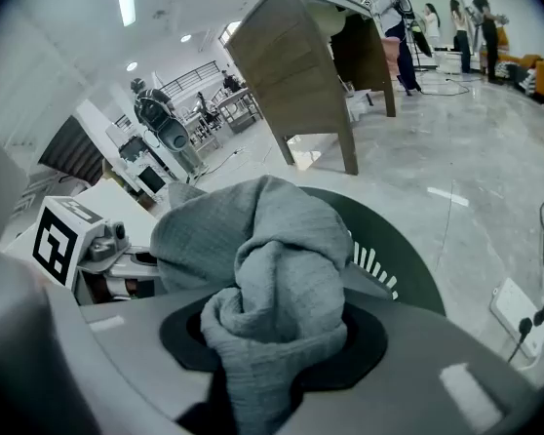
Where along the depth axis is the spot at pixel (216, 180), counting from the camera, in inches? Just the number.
52.5
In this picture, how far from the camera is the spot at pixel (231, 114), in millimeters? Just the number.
2594
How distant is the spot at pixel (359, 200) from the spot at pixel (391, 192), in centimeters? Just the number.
12.2
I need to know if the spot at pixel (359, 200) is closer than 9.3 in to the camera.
No
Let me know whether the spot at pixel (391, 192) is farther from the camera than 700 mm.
No
